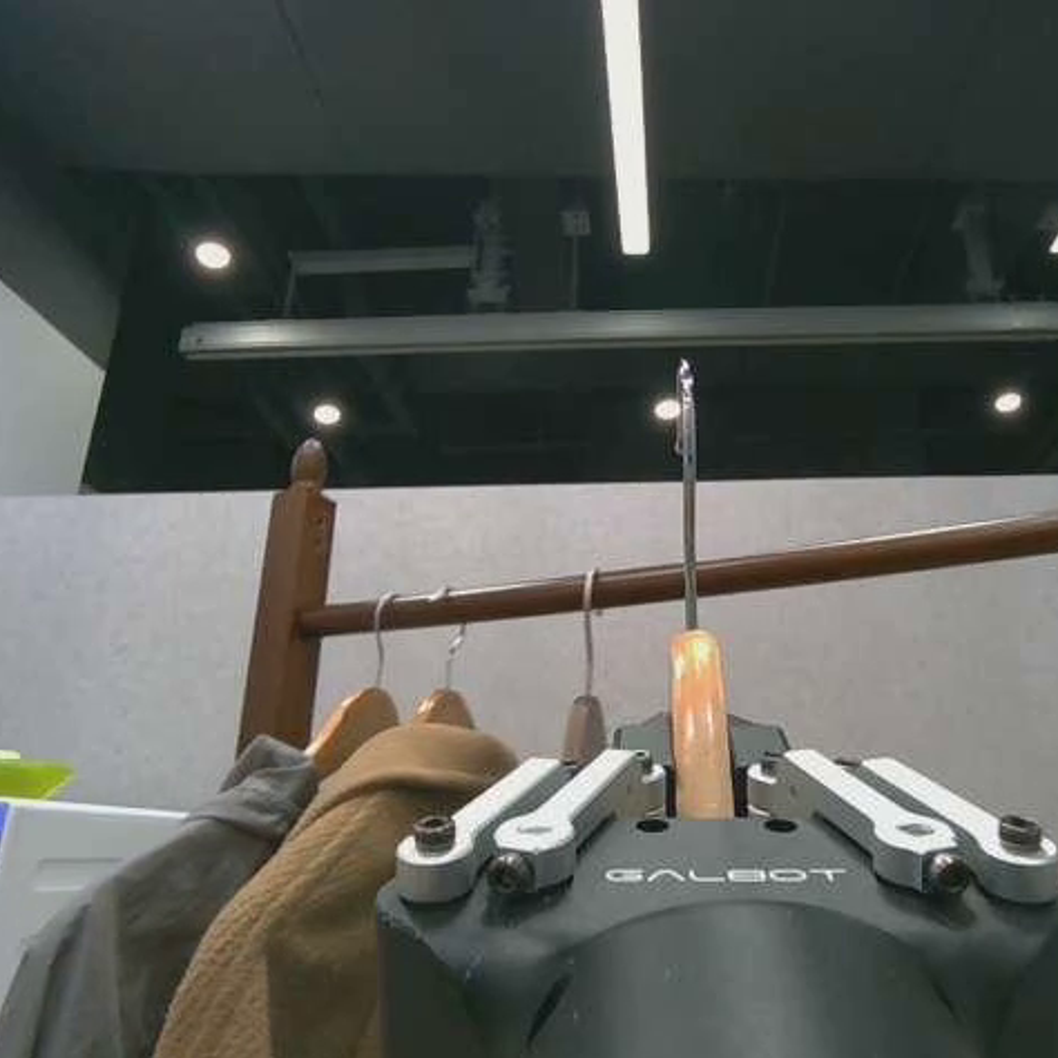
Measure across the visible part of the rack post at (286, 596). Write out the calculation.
Real size ≈ 4.7 cm
Opposite edges: (260, 593), (324, 602)
Apparent size = √((324 - 260)² + (602 - 593)²) = 65 px
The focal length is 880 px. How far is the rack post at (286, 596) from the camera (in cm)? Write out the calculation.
Distance = focal length × real size / apparent size = 880 × 4.7 / 65 = 63.6 cm
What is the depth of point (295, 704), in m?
0.648
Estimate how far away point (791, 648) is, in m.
2.170
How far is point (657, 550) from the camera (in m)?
2.262
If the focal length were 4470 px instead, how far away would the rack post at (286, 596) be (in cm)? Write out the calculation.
Distance = focal length × real size / apparent size = 4470 × 4.7 / 65 = 323.2 cm
